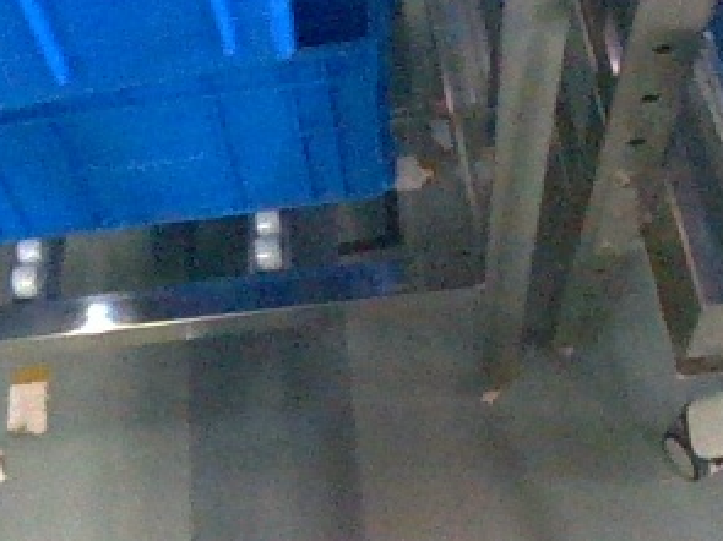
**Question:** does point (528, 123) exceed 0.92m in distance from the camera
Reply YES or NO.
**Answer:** NO

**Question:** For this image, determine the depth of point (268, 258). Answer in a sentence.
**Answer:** The depth is 0.866m.

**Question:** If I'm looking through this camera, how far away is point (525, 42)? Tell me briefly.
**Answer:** 0.604m from the camera.

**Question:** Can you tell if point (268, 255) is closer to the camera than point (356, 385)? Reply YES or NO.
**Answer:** YES

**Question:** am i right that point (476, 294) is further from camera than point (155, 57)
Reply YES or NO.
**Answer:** YES

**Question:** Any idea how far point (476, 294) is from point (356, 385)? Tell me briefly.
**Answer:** Best guess: 0.264m.

